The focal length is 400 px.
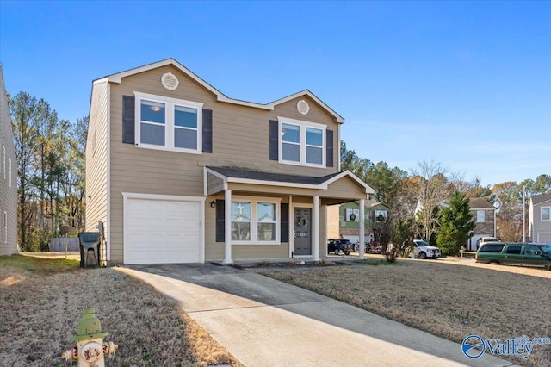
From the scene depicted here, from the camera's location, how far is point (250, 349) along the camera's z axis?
5141mm

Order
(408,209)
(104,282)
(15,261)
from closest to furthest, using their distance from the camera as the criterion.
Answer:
1. (104,282)
2. (15,261)
3. (408,209)

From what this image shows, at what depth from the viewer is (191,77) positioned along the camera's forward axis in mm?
13258

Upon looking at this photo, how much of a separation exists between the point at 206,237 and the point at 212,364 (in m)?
8.89

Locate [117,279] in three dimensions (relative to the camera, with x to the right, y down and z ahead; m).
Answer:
(-3.46, 2.10, 8.79)

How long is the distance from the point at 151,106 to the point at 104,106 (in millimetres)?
1512

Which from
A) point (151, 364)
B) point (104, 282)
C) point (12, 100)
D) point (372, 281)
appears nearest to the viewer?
point (151, 364)

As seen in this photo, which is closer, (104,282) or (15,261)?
(104,282)

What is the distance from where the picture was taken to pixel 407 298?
8516 mm

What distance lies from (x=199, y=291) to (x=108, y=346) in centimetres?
446

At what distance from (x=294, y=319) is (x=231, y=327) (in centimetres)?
115

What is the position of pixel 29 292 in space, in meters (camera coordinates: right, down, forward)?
(-4.65, 2.06, 7.59)

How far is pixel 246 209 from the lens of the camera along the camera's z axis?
14133 millimetres

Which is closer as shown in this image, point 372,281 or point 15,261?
point 372,281

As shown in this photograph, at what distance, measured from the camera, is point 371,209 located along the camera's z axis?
3975 cm

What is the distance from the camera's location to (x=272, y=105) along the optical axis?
1476 centimetres

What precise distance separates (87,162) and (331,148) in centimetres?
1199

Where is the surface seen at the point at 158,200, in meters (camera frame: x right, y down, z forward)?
(-3.65, 0.53, 12.56)

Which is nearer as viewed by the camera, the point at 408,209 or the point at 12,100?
the point at 12,100

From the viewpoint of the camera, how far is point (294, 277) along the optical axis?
9.87 m

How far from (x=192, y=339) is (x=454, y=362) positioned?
340 cm

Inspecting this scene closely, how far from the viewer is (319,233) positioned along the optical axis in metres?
16.3

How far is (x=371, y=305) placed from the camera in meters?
7.70
